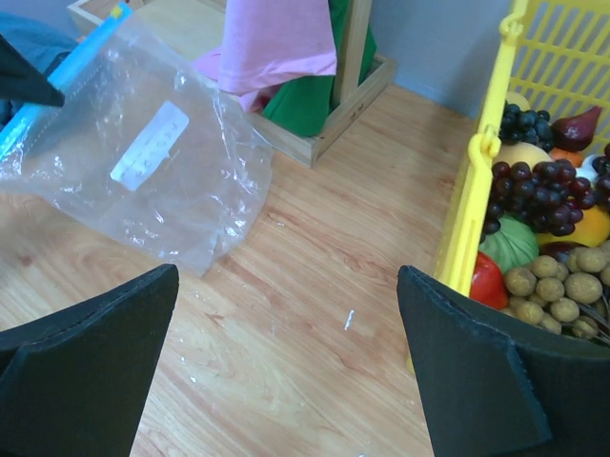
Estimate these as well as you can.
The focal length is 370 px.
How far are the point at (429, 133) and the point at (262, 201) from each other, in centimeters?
29

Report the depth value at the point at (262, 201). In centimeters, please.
53

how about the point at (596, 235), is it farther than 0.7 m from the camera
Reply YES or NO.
NO

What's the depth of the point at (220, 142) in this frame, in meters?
0.54

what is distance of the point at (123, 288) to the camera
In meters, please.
0.12

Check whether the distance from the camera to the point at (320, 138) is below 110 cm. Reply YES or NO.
YES

